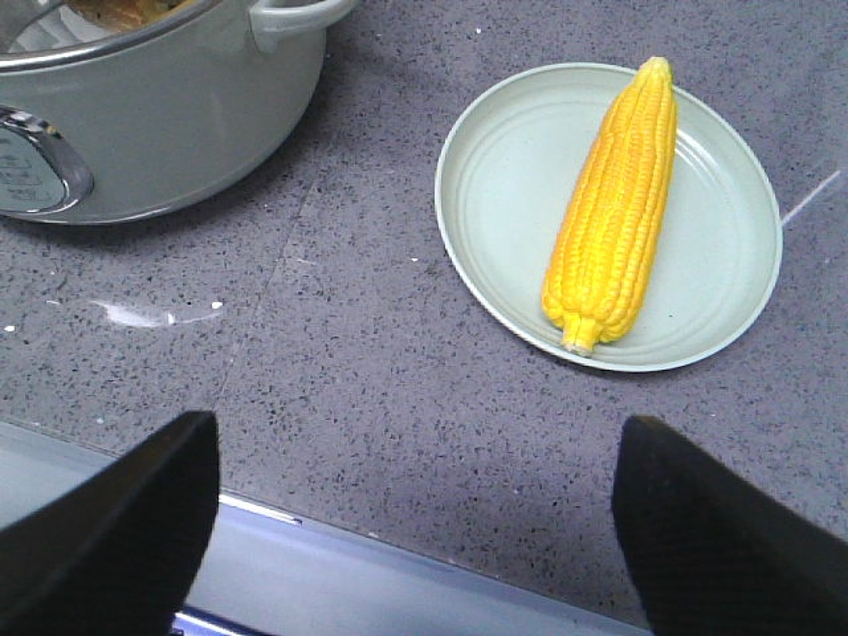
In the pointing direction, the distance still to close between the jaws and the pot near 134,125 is 7 in.
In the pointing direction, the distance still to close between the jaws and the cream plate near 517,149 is 12 in.
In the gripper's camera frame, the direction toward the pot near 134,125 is up.
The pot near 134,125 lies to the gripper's left.
